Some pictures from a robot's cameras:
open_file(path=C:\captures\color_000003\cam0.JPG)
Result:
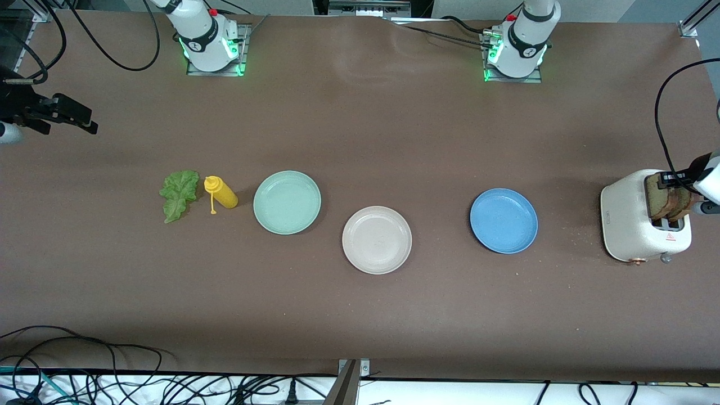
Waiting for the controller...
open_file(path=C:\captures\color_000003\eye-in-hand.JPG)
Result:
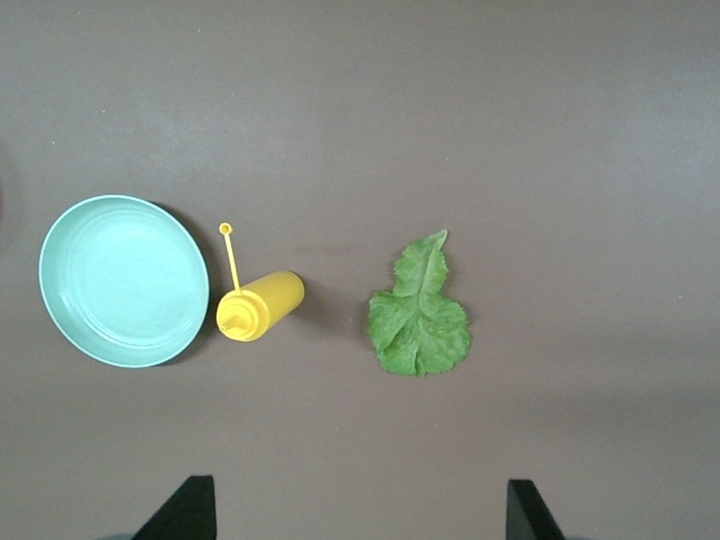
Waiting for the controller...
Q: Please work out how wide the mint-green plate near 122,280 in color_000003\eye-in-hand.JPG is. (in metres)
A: 0.198
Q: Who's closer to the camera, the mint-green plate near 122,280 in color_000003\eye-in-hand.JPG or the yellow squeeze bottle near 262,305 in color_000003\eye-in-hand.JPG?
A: yellow squeeze bottle
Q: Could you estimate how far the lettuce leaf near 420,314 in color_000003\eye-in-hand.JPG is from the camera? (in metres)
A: 0.563
